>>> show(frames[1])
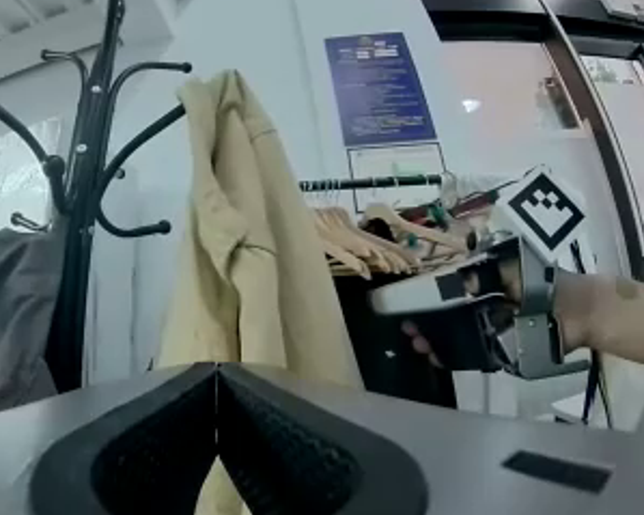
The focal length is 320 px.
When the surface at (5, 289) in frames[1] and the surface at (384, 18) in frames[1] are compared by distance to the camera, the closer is the surface at (5, 289) in frames[1].
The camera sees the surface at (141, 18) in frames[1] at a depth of ninety-one centimetres.
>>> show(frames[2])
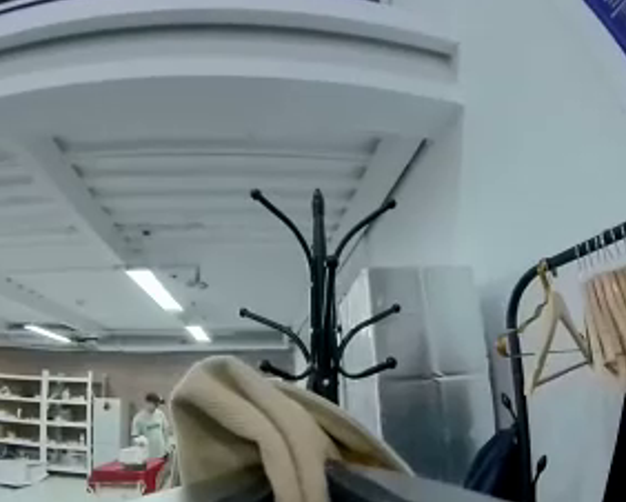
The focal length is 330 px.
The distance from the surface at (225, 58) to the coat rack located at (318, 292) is ninety-eight centimetres.
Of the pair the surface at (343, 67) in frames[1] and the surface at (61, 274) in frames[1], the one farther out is the surface at (343, 67) in frames[1].
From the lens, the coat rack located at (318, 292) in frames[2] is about sixty-five centimetres away.
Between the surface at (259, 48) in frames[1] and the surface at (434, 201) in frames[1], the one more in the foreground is the surface at (434, 201) in frames[1].
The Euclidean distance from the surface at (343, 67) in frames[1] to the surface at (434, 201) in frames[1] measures sixty centimetres.
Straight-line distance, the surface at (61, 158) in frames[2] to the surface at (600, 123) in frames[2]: two hundred thirty-one centimetres.
